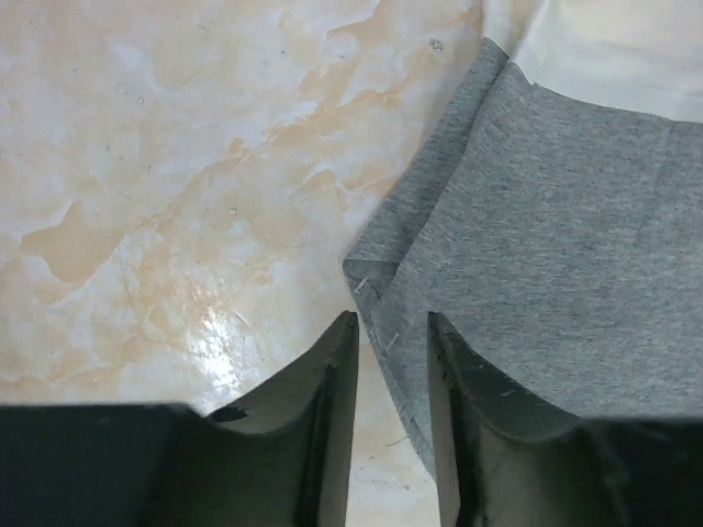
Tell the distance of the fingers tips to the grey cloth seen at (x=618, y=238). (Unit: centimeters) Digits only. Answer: 10.1
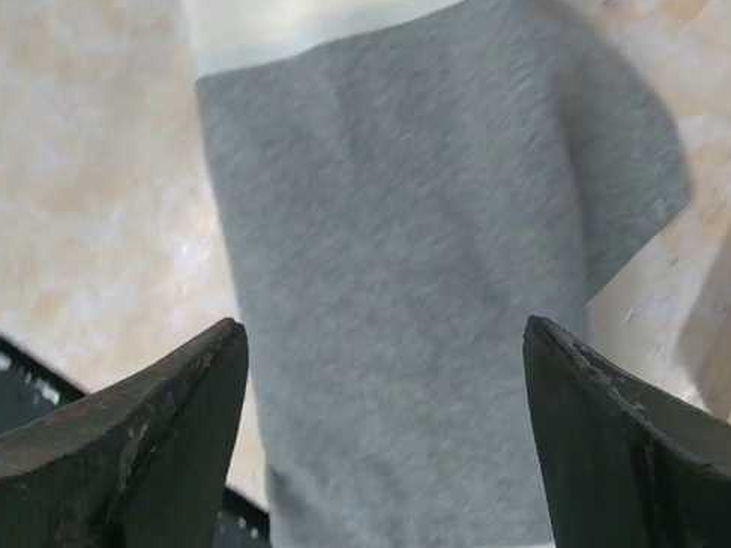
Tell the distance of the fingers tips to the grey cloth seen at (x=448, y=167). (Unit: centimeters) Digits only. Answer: 13.1
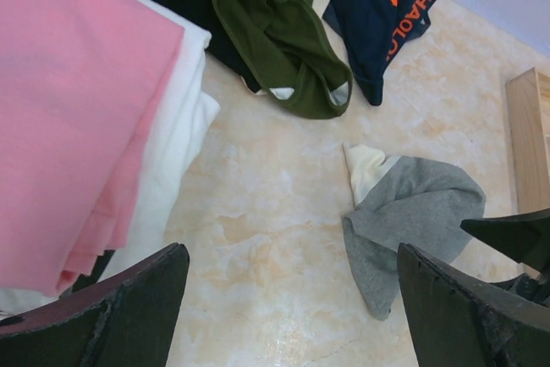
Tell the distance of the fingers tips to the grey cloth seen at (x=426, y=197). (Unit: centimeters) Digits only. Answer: 30.4
